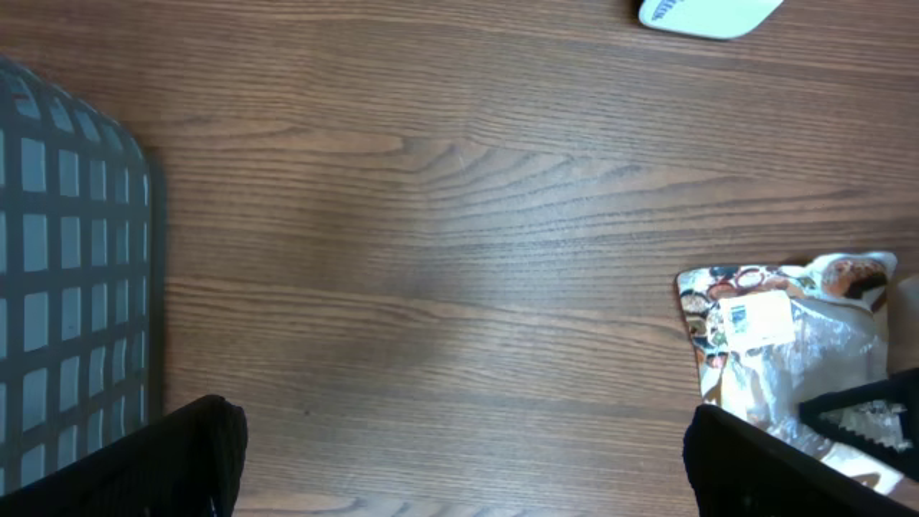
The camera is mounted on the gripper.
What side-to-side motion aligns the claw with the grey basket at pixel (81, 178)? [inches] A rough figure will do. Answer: Left by 8 in.
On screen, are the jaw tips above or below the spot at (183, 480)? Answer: Above.
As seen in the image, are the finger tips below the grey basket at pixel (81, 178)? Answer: Yes.
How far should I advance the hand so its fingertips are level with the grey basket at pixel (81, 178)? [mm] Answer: 161 mm.
